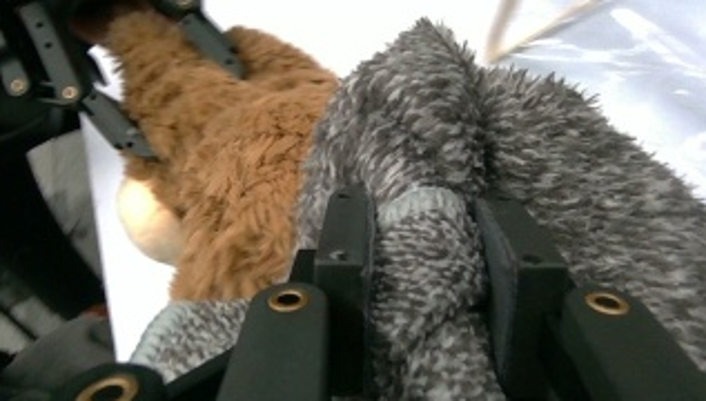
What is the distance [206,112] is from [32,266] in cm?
42.3

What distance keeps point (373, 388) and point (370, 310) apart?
12 millimetres

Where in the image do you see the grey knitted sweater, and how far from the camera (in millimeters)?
(569, 177), 112 millimeters

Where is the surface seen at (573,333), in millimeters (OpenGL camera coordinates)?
(30, -18, -64)

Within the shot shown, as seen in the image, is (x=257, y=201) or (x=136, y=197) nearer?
(x=257, y=201)

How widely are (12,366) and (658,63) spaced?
0.523m

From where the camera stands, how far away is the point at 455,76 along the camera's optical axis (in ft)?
0.368

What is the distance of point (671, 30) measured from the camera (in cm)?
31.4

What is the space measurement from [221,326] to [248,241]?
8.5cm

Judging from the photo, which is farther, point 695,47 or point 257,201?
point 695,47

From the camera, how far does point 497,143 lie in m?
0.121

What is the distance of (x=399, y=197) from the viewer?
9.5cm

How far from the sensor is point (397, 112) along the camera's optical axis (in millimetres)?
107

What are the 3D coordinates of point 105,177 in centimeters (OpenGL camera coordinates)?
(-19.4, 1.9, -38.8)

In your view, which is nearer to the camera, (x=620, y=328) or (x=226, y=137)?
(x=620, y=328)

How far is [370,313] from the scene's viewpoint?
0.079 m

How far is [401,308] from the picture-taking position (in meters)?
0.079

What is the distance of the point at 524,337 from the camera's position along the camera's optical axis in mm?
74
